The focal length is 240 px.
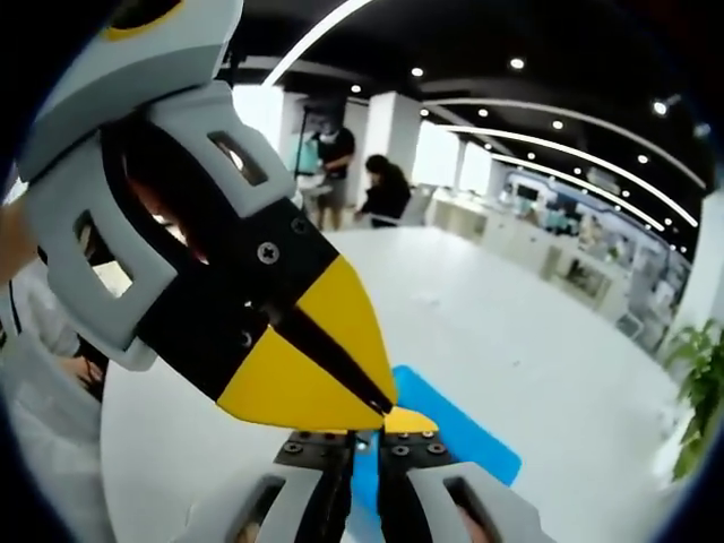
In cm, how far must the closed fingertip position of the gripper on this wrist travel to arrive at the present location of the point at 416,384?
12.3

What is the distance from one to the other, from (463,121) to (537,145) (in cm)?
149.3

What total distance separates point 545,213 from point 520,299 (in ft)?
13.09

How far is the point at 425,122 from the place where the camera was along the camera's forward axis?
330.8 centimetres

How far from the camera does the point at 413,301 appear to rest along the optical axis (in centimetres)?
46.8

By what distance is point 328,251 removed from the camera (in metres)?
0.07

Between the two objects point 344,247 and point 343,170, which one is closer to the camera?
point 344,247

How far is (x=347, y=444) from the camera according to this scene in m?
0.07

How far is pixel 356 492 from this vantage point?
148 millimetres

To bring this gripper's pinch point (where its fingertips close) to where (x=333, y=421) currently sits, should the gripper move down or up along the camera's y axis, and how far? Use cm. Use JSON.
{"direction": "up", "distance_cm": 2.7}

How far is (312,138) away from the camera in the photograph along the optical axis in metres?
1.50

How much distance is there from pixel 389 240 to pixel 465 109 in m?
3.76

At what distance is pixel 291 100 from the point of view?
2.55 m

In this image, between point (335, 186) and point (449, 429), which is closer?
point (449, 429)

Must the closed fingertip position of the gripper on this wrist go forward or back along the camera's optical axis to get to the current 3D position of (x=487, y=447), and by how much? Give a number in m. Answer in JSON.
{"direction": "forward", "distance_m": 0.041}

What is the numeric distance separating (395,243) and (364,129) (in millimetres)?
3500

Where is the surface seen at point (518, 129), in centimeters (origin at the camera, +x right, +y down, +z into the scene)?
(261.4, -268.5, 280.8)

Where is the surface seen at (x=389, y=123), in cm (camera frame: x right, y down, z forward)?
(33.5, -225.9, 276.4)

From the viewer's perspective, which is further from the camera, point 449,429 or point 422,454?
point 449,429

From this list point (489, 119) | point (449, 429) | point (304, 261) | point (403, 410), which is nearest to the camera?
point (304, 261)

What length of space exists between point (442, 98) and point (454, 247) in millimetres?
3215

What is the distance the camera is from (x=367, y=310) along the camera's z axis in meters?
0.07

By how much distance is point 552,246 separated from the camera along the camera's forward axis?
1.75 m

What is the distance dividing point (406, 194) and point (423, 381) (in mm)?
1658

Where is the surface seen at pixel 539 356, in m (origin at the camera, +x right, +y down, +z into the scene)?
(0.321, 0.130, 0.346)

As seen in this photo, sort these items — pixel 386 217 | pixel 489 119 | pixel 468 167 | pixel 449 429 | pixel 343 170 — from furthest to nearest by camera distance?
pixel 468 167 → pixel 489 119 → pixel 343 170 → pixel 386 217 → pixel 449 429

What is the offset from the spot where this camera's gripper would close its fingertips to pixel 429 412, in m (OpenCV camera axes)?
(0.062, 0.069, 0.094)
